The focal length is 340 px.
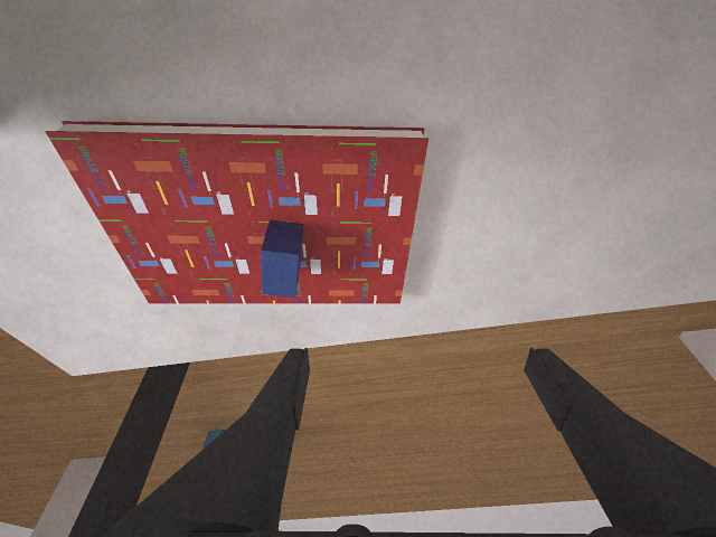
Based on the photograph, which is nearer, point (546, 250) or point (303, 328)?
point (546, 250)

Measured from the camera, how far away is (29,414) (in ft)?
6.382

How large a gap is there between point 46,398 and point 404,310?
7.739ft

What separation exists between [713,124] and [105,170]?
384mm

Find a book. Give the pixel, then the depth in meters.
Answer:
(228,195), 0.226 meters

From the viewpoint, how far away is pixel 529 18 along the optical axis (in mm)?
177

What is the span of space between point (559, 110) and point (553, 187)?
0.056 meters

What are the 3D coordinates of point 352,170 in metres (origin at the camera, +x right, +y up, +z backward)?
(-0.003, 0.062, -0.216)

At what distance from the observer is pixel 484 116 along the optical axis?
8.28 inches

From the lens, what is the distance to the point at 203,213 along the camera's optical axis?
0.235 meters

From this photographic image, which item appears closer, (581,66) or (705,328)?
(581,66)

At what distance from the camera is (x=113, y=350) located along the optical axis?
0.374m

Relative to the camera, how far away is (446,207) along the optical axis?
0.838ft

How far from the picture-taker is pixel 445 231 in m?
0.271

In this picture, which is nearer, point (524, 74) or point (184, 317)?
point (524, 74)

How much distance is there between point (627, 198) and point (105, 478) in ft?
4.776

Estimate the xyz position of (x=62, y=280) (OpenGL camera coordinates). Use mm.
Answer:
(-259, -10, -299)

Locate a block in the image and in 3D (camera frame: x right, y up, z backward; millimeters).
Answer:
(281, 258), at (-50, 6, -220)

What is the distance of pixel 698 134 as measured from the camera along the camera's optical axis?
22.1 cm
